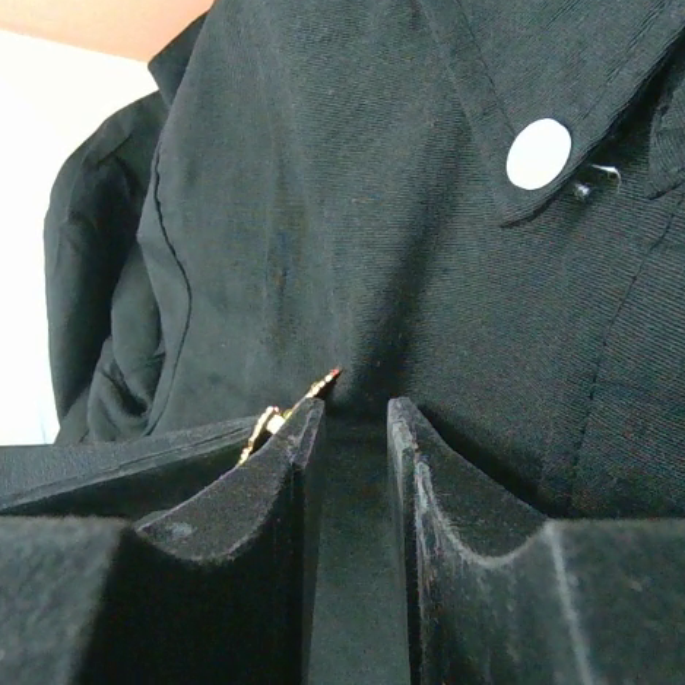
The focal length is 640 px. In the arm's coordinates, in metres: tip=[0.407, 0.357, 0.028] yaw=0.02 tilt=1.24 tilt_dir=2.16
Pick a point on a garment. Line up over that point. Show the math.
Garment: pixel (666, 327)
Where the gripper would land: (372, 409)
Gap right in the picture ≈ 0.075 m
Gap up in the picture ≈ 0.015 m
Picture right, in the arm's axes = (cos(yaw), sin(yaw)) = (cos(0.02), sin(0.02)) = (1.000, 0.020)
Picture up, in the arm's axes = (-sin(yaw), cos(yaw)) = (-0.020, 1.000)
Move = gap right × picture right + gap up × picture up = 0.075 × (1.000, 0.020) + 0.015 × (-0.020, 1.000) = (0.075, 0.017) m
New position = tip + move = (0.407, 0.357) + (0.075, 0.017) = (0.482, 0.374) m
Distance to move = √(0.075² + 0.017²) = 0.077 m
Already lined up (within 0.02 m)? 0.077 ≥ 0.02, so no
